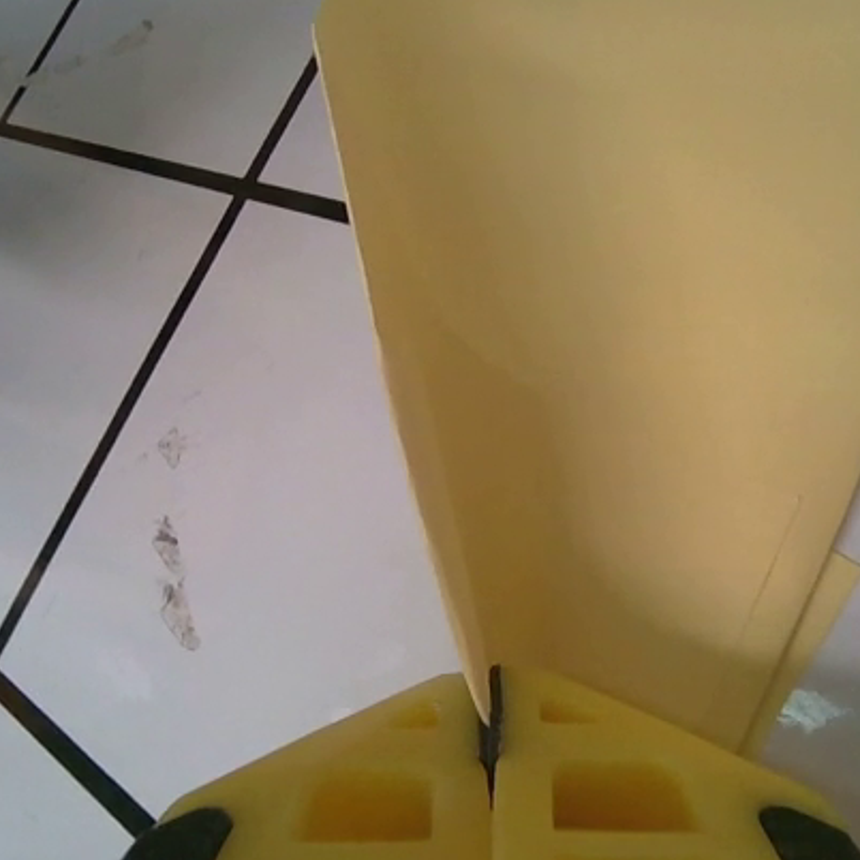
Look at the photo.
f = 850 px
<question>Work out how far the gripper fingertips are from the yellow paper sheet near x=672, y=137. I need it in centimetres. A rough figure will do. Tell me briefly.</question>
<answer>Roughly 8 centimeters.</answer>
